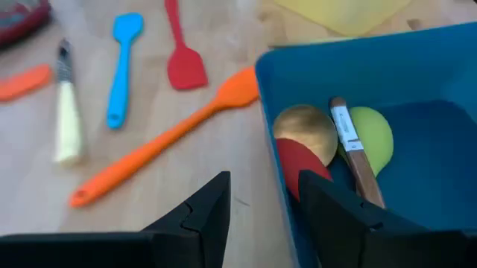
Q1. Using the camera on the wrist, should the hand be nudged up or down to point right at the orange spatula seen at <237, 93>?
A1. up

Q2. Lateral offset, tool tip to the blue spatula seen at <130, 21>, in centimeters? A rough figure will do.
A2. 16 left

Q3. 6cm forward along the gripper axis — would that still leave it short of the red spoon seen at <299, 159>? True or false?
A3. False

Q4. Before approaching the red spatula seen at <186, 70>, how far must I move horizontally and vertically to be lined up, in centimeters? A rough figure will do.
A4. 7 left / 3 up

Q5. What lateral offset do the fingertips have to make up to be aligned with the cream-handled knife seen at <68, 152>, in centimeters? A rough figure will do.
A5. 15 left

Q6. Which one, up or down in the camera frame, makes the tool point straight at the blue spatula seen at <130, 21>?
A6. up

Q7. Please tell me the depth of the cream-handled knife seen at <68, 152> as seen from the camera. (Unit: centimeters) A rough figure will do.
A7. 19

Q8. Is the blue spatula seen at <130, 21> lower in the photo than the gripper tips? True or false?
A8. False

